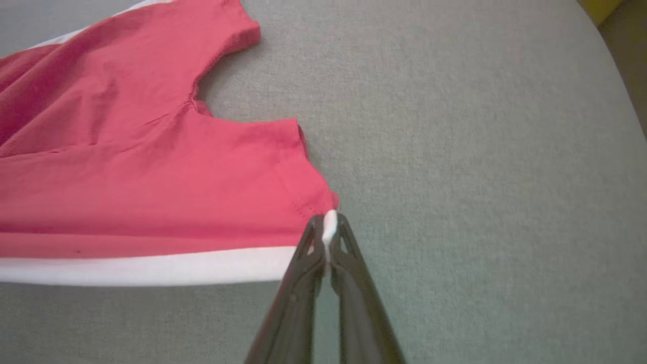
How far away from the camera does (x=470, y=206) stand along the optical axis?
0.603ft

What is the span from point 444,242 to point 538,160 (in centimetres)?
10.6

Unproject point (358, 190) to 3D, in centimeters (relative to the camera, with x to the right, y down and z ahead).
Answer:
(2.6, -0.9, 18.9)

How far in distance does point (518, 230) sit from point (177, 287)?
0.826 ft

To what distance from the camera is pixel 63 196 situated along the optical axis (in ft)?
0.581

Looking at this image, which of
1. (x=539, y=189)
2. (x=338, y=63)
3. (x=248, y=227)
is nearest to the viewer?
(x=248, y=227)

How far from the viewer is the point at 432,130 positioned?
20.2 centimetres

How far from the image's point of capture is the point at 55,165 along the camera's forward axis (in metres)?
0.187

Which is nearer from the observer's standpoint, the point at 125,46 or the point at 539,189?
the point at 539,189

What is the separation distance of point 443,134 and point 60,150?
310 millimetres

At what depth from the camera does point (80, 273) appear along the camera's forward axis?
0.160 meters

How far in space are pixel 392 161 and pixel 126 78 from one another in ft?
0.812

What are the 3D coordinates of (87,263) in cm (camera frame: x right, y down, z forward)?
(-16.0, 4.1, 16.2)

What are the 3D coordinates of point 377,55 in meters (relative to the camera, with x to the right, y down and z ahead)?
(0.050, -0.135, 0.228)

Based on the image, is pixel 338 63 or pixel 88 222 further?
pixel 338 63

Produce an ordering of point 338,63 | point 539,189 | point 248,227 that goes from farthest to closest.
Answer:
point 338,63 → point 539,189 → point 248,227

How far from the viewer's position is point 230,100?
0.710 ft

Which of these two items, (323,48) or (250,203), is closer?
(250,203)

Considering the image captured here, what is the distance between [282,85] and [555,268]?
255 millimetres

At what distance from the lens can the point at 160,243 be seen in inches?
6.56

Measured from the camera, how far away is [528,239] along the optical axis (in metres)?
0.177

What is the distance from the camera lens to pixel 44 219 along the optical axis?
168 millimetres
